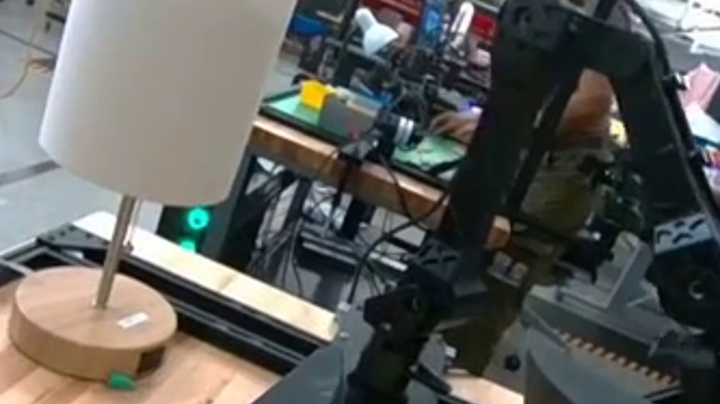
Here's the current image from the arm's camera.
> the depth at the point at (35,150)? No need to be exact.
Around 337 centimetres.
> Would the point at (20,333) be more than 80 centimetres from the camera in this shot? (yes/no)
no
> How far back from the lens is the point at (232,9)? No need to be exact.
I'd say 51 centimetres.
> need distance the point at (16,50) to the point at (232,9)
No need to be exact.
About 486 centimetres, straight-line.
